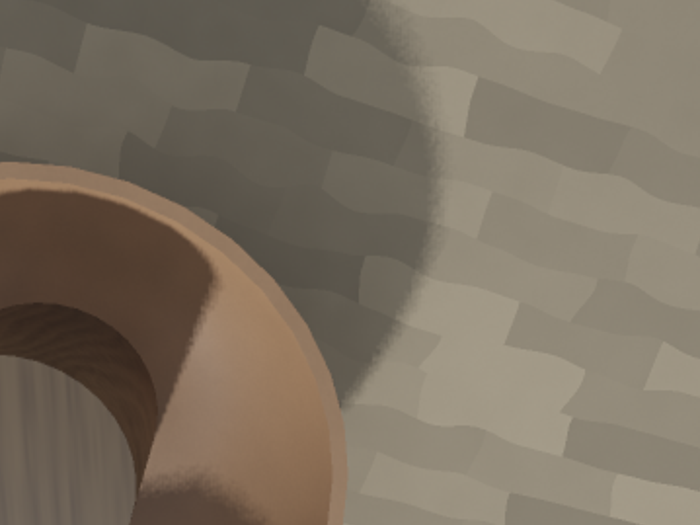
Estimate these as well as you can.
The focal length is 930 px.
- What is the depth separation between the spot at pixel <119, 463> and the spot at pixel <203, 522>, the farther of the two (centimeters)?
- Looks like 3.9 cm.
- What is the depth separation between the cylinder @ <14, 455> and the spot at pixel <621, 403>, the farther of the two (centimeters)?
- Looks like 5.1 cm.
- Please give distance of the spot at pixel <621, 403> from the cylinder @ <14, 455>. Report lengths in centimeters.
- Around 13.4 cm, point to point.
